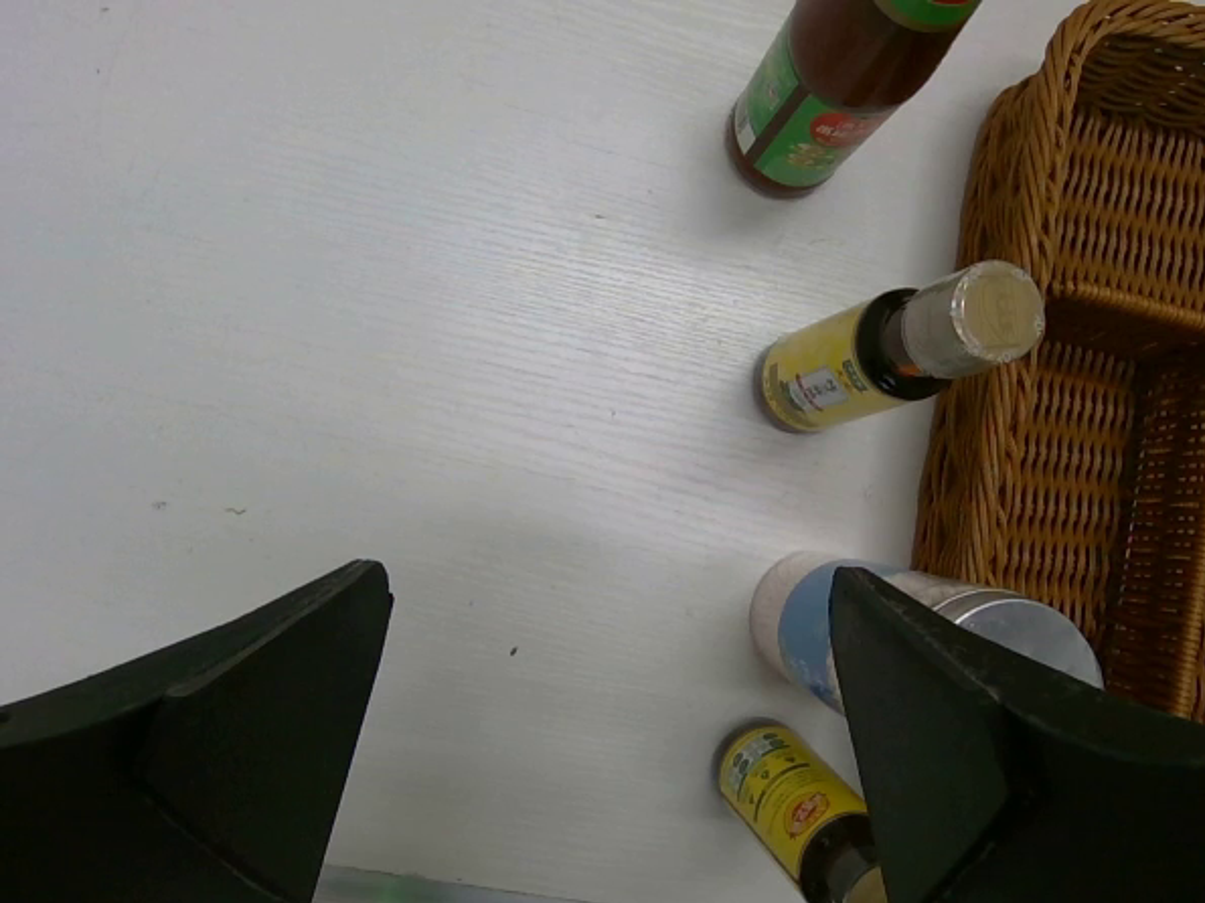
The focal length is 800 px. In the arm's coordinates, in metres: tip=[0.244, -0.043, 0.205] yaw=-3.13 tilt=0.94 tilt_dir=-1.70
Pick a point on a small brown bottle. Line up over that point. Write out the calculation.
Small brown bottle: pixel (847, 61)
Spot straight below the gripper: (538, 550)
Gap right in the picture ≈ 0.091 m
Gap up in the picture ≈ 0.160 m
Picture right, in the arm's axes = (cos(yaw), sin(yaw)) = (cos(-3.13), sin(-3.13)) = (-1.000, -0.012)
Picture up, in the arm's axes = (-sin(yaw), cos(yaw)) = (0.012, -1.000)
Move = gap right · picture right + gap up · picture up = 0.091 · (-1.000, -0.012) + 0.160 · (0.012, -1.000) = (-0.089, -0.161) m
Target = tip + move = (0.244, -0.043) + (-0.089, -0.161) = (0.155, -0.204) m
Distance to move = √((-0.089)² + (-0.161)²) = 0.184 m
Already lined up (within 0.02 m)? 0.184 ≥ 0.02, so no
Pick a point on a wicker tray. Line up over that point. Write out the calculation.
Wicker tray: pixel (1108, 476)
Spot straight below the gripper: (538, 550)
Gap right in the picture ≈ 0.268 m
Gap up in the picture ≈ 0.033 m
Picture right, in the arm's axes = (cos(yaw), sin(yaw)) = (cos(-3.13), sin(-3.13)) = (-1.000, -0.012)
Picture up, in the arm's axes = (-sin(yaw), cos(yaw)) = (0.012, -1.000)
Move = gap right · picture right + gap up · picture up = 0.268 · (-1.000, -0.012) + 0.033 · (0.012, -1.000) = (-0.268, -0.036) m
Target = tip + move = (0.244, -0.043) + (-0.268, -0.036) = (-0.024, -0.079) m
Distance to move = √((-0.268)² + (-0.036)²) = 0.270 m
Already lined up (within 0.02 m)? 0.270 ≥ 0.02, so no
